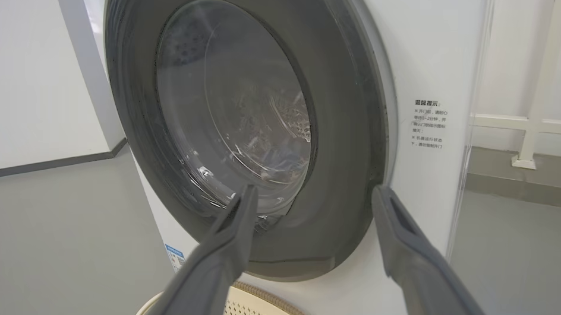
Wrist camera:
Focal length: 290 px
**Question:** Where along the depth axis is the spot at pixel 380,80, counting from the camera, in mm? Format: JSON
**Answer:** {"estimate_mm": 228}

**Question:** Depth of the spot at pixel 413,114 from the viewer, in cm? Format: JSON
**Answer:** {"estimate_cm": 25.0}

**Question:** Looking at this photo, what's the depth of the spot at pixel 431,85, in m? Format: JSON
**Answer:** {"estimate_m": 0.232}

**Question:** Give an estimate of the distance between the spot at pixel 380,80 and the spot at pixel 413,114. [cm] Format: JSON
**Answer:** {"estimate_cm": 5.0}

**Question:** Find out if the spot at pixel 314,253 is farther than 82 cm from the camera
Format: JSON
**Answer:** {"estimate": false}

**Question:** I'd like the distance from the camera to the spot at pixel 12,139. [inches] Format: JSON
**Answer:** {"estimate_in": 52.5}

